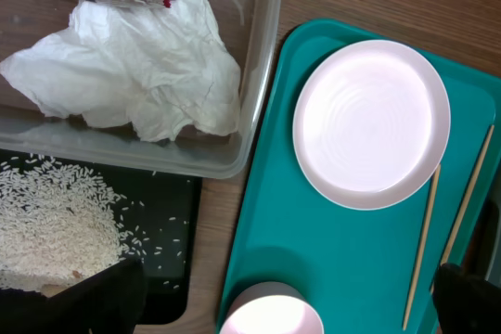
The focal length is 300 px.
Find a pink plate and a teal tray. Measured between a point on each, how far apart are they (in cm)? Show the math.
Pink plate: pixel (371, 124), depth ≈ 34.6 cm
Teal tray: pixel (314, 245), depth ≈ 37.1 cm
Gap in the image plane ≈ 15.8 cm
Depth gap = 37.1 − 34.6 = 2.5 cm
Straight-line distance = √(gap in the image plane² + depth gap²) = √(15.8² + 2.5²) = 16.0 cm
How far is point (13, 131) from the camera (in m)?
0.225
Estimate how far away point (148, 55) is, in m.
0.276
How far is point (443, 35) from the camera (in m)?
0.346
